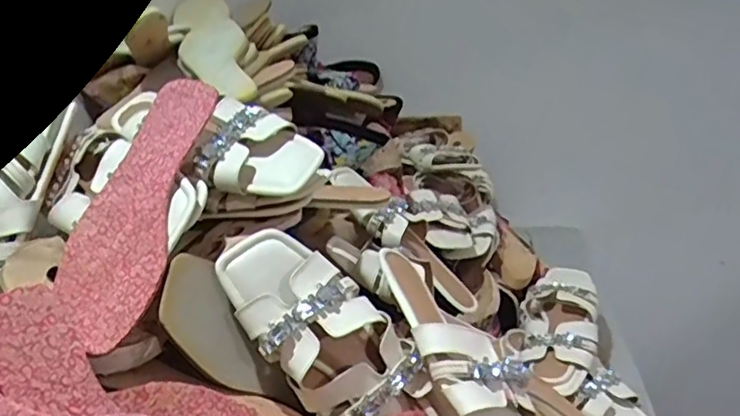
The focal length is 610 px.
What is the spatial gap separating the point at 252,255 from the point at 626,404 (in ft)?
1.842

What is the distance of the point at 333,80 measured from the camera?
3.603ft

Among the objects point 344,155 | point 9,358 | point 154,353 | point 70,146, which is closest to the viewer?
point 9,358

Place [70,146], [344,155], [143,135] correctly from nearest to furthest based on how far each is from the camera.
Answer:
[143,135] < [70,146] < [344,155]

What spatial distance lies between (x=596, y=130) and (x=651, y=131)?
79mm

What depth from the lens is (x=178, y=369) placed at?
514 millimetres

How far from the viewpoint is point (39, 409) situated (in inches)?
16.44

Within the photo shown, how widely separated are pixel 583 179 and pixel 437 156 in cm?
35.7

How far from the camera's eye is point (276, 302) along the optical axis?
49.3 centimetres

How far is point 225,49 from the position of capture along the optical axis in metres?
0.759

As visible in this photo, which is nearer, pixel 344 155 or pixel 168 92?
pixel 168 92

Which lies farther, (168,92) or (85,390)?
(168,92)

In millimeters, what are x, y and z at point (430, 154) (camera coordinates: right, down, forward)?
(99, -88, 1002)

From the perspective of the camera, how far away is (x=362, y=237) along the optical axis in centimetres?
77.7

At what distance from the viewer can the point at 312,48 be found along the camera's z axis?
1092 mm

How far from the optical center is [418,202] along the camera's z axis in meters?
0.925

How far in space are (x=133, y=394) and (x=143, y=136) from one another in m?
0.217

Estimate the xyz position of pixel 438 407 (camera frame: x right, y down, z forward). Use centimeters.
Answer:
(6.0, 17.4, 53.8)

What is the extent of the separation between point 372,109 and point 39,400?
69.5 cm

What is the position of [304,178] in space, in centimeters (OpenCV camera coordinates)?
(-5.5, -2.5, 51.9)

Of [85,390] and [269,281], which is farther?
[269,281]

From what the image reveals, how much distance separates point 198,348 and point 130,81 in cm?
39.4

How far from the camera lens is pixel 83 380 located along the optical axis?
43.1 cm
